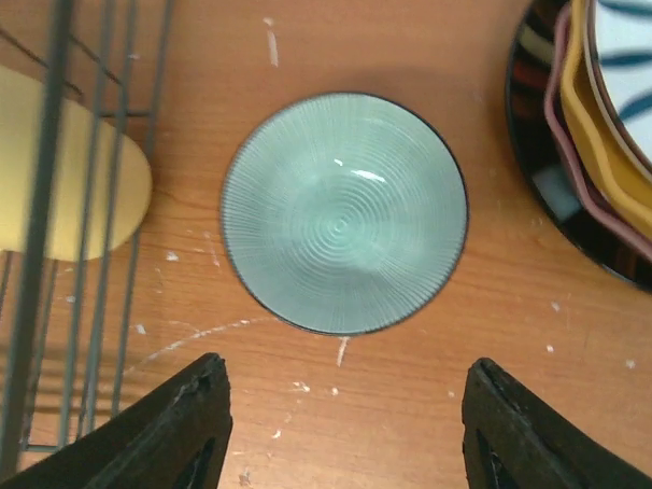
Moving 7 centimetres along the pointing direction, do the gripper's fingertips overshoot the small bowl @ (344, 212)? (yes/no)
No.

In the wrist camera image, does the striped plate @ (646, 69) need to be moved right or left to be at the small bowl @ (344, 212)?
Left.

Would the fingertips stop short of being level with the striped plate @ (646, 69) if the gripper moved 5 centimetres the way it points? (yes/no)
Yes.

with the striped plate @ (646, 69) as reference, is the small bowl @ (344, 212) up or down in the image
Down.

